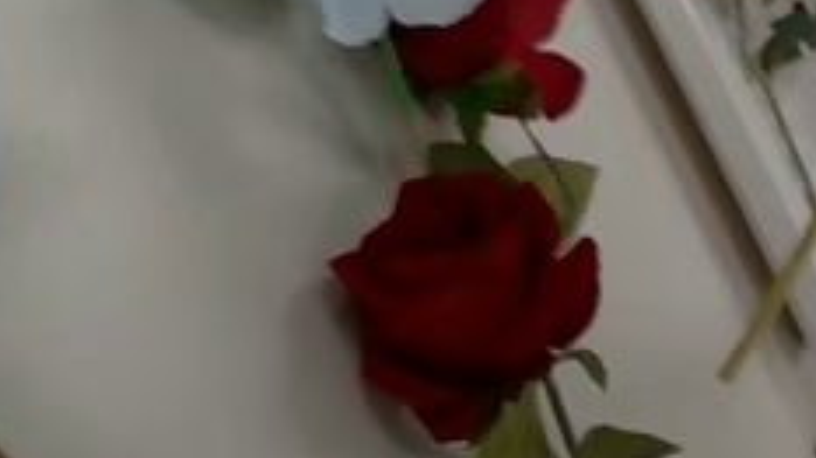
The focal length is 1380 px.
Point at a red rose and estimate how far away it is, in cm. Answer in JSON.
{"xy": [453, 302], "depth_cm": 44.1}
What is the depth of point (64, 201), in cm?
39.8
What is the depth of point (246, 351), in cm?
43.2
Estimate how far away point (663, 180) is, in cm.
75.6
